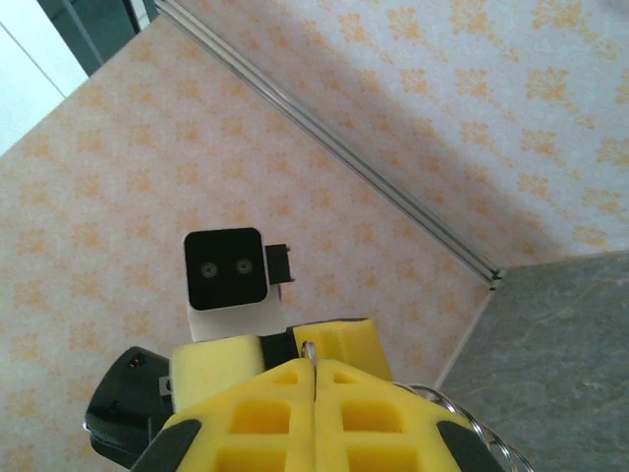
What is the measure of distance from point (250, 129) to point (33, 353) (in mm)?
591

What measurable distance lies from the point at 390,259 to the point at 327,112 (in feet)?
1.133

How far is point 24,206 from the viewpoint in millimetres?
717

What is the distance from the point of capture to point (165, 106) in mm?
803

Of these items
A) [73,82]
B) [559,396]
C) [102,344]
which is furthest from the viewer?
[73,82]

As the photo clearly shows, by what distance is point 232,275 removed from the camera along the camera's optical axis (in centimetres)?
20.3

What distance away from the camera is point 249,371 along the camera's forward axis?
10.9 centimetres

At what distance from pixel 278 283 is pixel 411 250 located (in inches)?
27.47

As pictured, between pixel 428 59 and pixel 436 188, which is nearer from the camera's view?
pixel 428 59

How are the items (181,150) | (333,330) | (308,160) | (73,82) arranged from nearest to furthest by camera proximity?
1. (333,330)
2. (181,150)
3. (308,160)
4. (73,82)

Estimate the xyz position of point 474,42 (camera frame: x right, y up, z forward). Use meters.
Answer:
(0.193, 0.236, 0.473)

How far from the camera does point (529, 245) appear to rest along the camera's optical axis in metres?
0.735

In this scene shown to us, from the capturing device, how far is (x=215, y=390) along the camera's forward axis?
110 millimetres

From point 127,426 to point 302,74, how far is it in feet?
2.233

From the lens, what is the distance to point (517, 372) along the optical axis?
59.3 centimetres

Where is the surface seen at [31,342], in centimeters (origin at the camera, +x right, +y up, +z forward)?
(-51.6, -19.8, 68.5)

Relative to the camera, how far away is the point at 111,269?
73.2 cm

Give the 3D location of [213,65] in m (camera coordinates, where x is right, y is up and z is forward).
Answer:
(-0.229, 0.366, 0.837)

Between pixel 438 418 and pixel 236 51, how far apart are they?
2.937 ft

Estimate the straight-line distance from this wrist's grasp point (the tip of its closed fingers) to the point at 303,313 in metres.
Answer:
0.718

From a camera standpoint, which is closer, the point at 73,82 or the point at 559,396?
the point at 559,396

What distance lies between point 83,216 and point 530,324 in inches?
32.97

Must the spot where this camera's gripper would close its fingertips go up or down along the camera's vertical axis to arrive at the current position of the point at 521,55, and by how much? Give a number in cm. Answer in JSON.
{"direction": "up", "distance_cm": 24.4}

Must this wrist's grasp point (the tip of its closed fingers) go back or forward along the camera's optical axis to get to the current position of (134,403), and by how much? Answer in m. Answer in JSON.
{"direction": "forward", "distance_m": 0.135}

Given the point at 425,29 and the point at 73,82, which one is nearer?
the point at 425,29

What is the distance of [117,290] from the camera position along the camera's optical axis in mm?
728

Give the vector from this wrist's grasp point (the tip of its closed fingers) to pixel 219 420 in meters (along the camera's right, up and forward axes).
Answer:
(-0.017, 0.004, -0.029)
